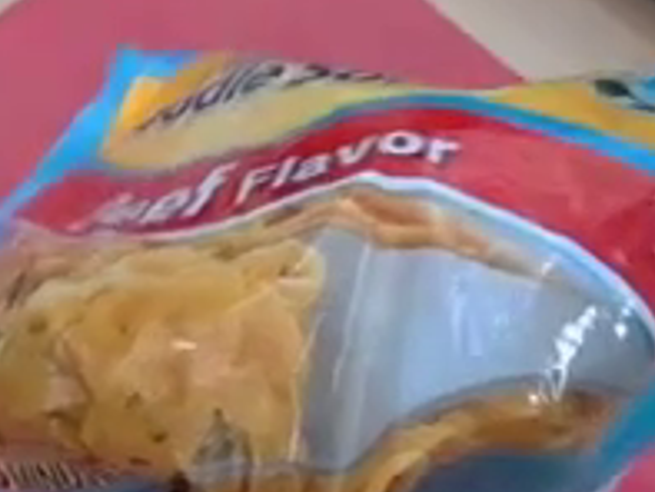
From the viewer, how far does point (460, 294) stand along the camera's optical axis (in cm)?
9.6

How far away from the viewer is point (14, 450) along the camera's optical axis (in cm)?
10.5

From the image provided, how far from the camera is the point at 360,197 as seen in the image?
101mm

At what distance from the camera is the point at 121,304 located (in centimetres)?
9.8

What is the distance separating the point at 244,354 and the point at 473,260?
0.85 inches

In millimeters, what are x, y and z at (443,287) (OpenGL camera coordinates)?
(10, -4, -96)

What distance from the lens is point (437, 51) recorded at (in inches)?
8.80

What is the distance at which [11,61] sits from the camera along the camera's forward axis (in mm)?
208

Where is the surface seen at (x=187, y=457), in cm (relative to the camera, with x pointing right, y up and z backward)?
(-1.2, -1.8, -9.0)

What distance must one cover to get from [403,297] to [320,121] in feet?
0.08

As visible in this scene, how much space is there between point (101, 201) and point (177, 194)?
0.01 metres

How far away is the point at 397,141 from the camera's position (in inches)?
4.17

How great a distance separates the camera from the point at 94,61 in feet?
0.74

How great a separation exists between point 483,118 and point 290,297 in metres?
0.03

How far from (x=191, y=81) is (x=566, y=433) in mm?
60

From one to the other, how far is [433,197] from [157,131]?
38 mm

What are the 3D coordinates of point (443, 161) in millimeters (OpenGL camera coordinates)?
(10, 8, -104)

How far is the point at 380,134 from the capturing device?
107mm
